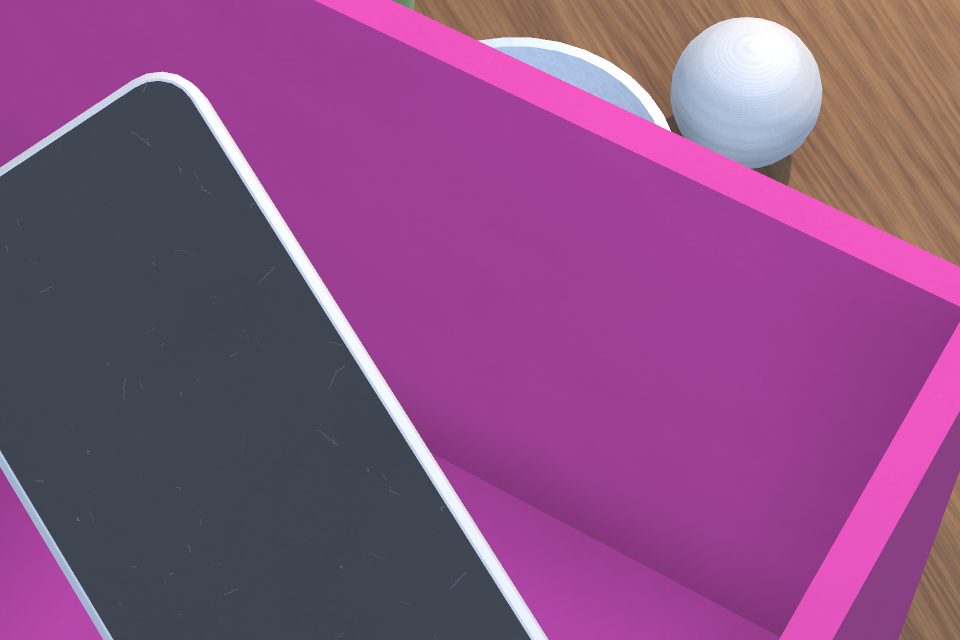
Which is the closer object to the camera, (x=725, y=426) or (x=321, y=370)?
(x=321, y=370)

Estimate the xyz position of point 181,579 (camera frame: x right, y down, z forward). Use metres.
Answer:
(-0.054, 0.047, 0.422)

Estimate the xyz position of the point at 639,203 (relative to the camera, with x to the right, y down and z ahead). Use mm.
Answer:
(30, -22, 437)

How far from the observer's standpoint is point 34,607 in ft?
1.840

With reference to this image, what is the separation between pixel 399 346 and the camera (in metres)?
0.542

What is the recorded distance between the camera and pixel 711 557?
0.541 meters

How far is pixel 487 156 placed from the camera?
453 millimetres

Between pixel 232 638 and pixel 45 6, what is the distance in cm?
15.8

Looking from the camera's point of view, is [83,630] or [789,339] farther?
[83,630]

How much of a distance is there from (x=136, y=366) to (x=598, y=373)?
0.373 feet

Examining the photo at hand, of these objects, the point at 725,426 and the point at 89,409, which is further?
the point at 725,426

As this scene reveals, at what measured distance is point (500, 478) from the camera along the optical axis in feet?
1.871

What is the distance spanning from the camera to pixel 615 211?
443mm

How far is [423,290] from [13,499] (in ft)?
0.428

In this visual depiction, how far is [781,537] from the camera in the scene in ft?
1.684

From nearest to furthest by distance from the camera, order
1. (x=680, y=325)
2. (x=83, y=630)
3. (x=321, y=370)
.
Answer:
(x=321, y=370) → (x=680, y=325) → (x=83, y=630)

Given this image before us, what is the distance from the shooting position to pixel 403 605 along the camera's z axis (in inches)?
16.42

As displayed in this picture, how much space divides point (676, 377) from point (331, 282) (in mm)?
94

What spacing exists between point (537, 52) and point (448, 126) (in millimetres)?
172

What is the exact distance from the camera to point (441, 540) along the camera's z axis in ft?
1.370

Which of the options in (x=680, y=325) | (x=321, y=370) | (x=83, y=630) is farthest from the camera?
(x=83, y=630)

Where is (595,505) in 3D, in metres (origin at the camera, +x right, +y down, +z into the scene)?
(0.027, 0.044, 0.553)

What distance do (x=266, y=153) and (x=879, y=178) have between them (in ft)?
0.648
